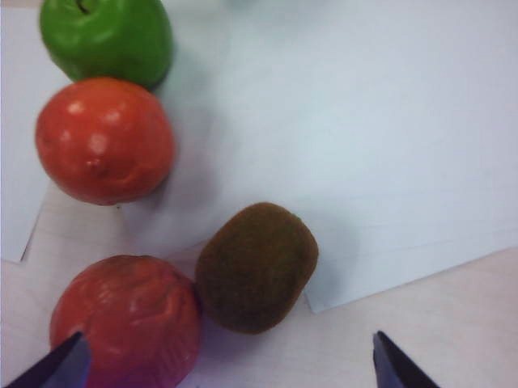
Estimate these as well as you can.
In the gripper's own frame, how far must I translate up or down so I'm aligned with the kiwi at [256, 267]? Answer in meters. The gripper's vertical error to the kiwi at [256, 267], expressed in its own frame, is 0.045 meters down.
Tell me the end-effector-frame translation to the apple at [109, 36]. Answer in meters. It's 0.085 meters left, 0.047 meters up and 0.168 meters forward in the gripper's frame.
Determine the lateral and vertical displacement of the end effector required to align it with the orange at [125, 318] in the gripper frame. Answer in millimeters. You'd move 55 millimeters left and 56 millimeters down.
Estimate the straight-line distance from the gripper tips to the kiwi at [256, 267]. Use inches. 3.4 inches away.
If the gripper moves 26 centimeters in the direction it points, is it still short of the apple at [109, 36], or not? no
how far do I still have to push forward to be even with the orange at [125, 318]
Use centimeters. Roughly 5.1 centimeters ahead of the tips.
